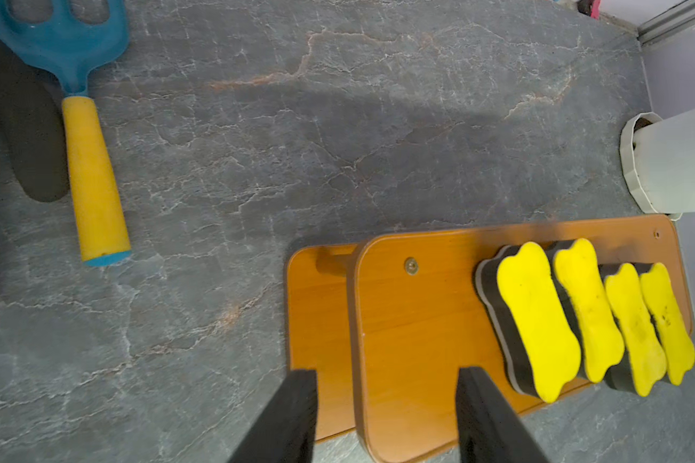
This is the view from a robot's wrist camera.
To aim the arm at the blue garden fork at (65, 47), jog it twenty-one centimetres to the left and six centimetres up.
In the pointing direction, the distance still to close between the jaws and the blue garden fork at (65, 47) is nineteen centimetres.
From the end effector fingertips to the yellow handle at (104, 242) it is twenty-one centimetres.
